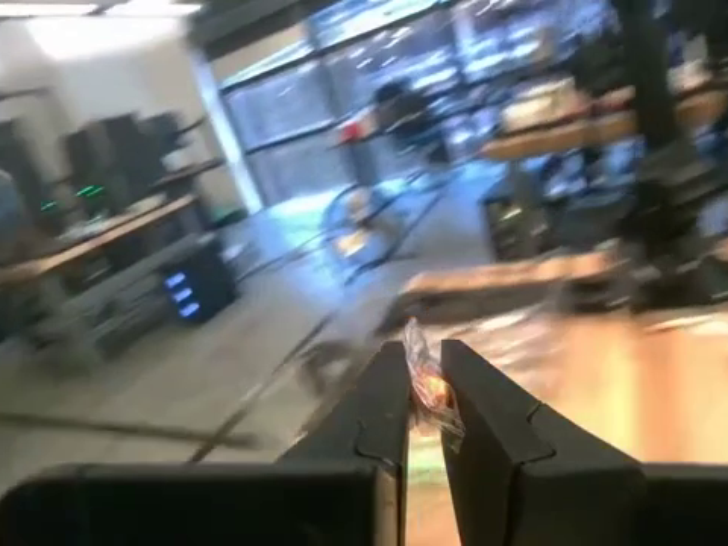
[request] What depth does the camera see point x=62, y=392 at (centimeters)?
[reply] about 329.0 cm
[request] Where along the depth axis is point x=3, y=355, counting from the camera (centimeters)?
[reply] about 367.5 cm
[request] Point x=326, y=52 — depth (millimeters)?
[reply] about 4432 mm
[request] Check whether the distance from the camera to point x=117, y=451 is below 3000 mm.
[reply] yes
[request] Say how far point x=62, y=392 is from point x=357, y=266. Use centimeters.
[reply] about 211.5 cm
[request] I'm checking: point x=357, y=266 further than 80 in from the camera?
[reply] yes
